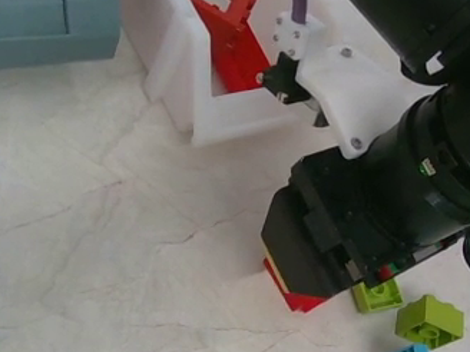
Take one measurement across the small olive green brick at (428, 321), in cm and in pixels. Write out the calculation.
Real span ≈ 4.2 cm
Edge pixels: (401, 309), (461, 337)
Span in the image = √((461 - 401)² + (337 - 309)²) = 66 px
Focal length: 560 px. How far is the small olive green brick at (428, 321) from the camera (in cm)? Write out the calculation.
Distance = focal length · real span / span in the image = 560 · 4.2 / 66 = 35.6 cm
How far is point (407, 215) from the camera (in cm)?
24.4
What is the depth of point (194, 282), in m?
0.335
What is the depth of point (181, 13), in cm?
31.9
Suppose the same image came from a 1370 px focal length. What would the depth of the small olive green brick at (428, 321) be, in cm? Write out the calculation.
Distance = focal length · real span / span in the image = 1370 · 4.2 / 66 = 87.2 cm
